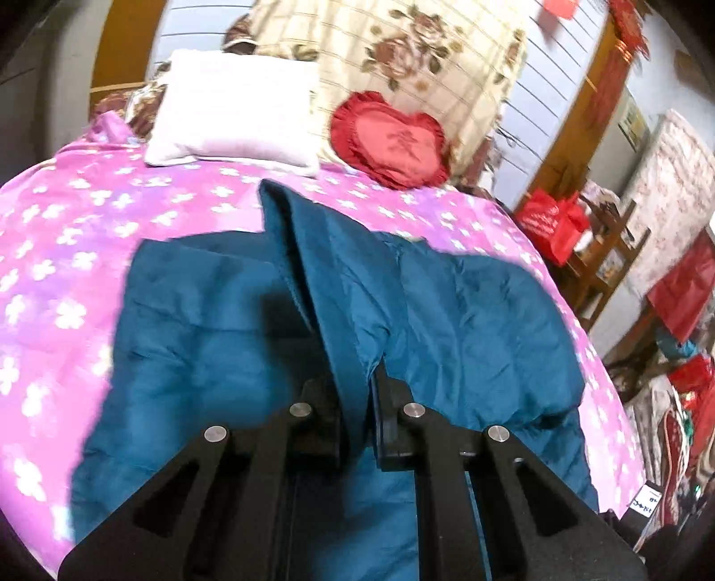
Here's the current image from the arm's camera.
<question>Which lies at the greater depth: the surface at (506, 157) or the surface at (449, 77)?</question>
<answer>the surface at (506, 157)</answer>
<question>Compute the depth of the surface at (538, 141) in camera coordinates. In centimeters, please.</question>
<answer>94.9 cm</answer>
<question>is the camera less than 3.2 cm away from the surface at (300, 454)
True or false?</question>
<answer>false</answer>
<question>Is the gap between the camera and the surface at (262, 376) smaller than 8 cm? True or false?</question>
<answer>false</answer>
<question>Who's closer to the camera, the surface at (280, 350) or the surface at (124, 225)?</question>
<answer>the surface at (280, 350)</answer>
